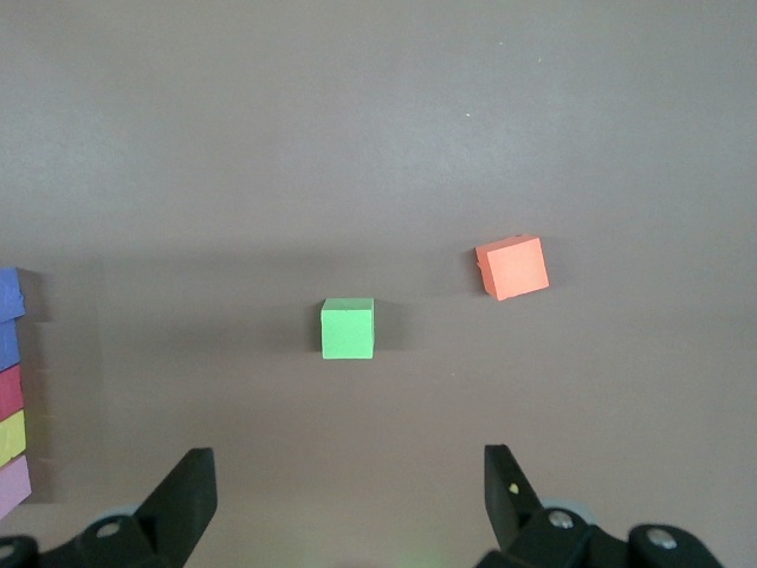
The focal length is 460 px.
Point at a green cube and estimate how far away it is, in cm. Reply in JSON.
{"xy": [348, 327], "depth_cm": 53.3}
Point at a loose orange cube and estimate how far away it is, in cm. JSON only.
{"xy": [512, 269], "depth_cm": 51.7}
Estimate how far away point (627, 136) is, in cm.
54.7
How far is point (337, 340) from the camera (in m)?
0.536
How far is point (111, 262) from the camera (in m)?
0.571
